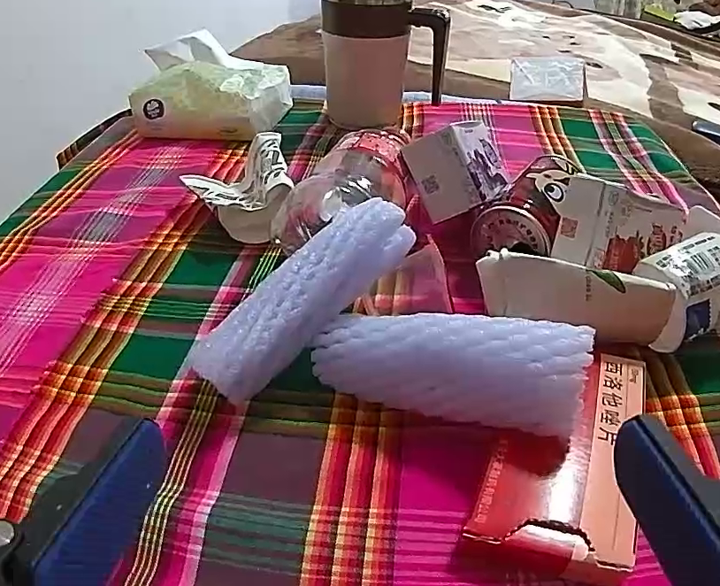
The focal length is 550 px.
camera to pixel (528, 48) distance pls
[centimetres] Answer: 109.1 centimetres
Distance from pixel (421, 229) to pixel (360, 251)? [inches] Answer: 4.0 inches
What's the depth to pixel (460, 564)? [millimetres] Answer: 168 millimetres
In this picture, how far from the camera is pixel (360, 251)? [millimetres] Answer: 232 millimetres
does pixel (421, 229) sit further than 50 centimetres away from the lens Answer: Nope
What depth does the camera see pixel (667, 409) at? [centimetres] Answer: 22.0 centimetres
